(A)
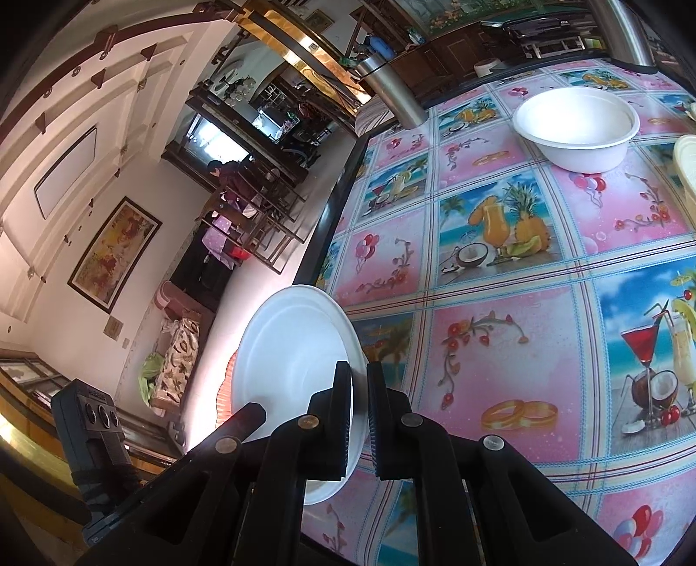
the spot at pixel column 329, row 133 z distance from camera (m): 4.9
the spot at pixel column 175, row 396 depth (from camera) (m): 2.7
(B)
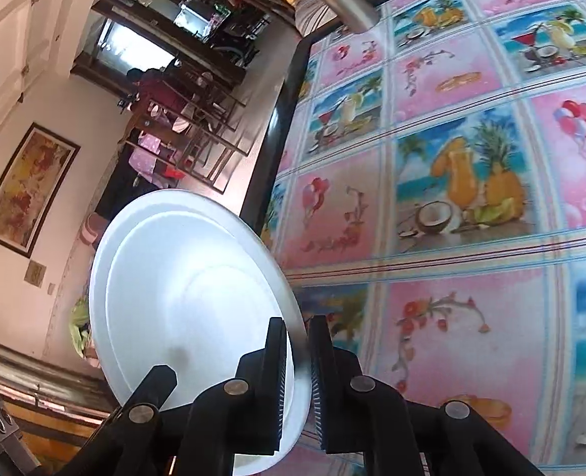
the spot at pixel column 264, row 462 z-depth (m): 0.1
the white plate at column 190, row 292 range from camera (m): 0.2
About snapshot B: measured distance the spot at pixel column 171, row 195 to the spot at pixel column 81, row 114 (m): 5.3
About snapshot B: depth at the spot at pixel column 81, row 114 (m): 3.8
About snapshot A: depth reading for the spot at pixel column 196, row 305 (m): 3.3
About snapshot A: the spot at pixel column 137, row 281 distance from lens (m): 3.2
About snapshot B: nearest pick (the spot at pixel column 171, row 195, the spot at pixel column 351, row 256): spot at pixel column 171, row 195
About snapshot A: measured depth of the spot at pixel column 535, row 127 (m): 0.2
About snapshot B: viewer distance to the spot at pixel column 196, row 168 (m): 3.4
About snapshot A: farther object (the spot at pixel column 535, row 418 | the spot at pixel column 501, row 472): spot at pixel column 535, row 418
